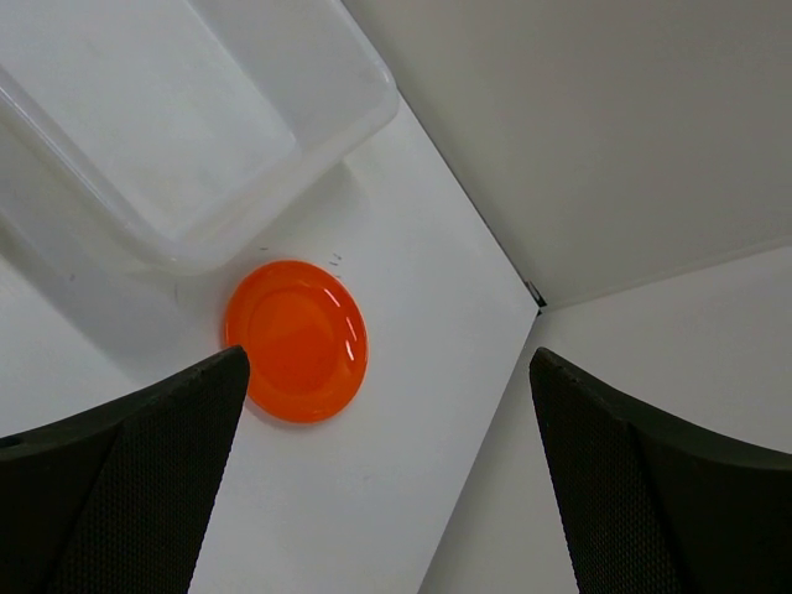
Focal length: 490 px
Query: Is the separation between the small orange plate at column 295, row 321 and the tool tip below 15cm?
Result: no
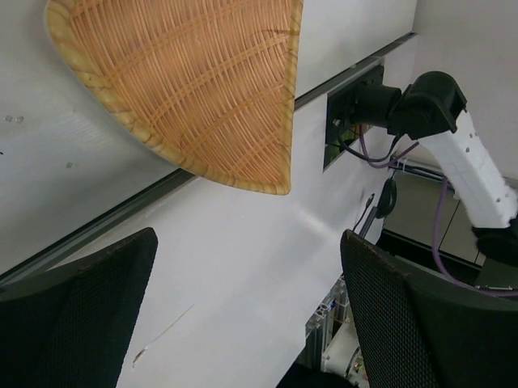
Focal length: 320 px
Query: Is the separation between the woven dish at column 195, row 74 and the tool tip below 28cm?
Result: yes
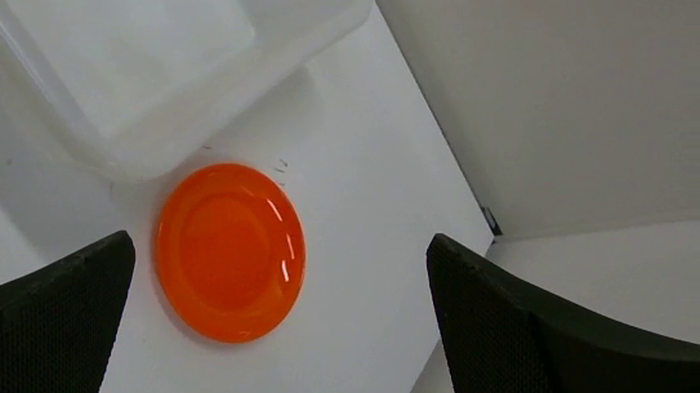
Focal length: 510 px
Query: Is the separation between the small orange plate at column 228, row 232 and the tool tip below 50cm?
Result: yes
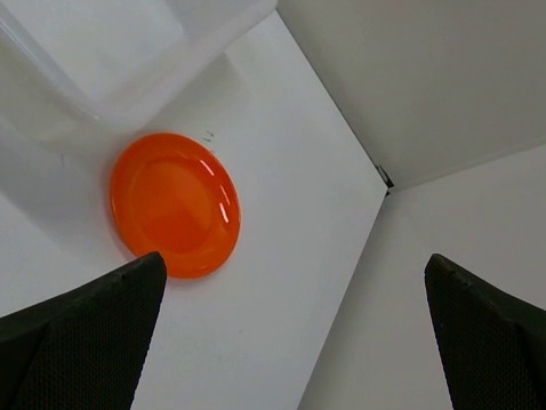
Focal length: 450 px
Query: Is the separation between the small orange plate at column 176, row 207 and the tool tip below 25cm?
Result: no
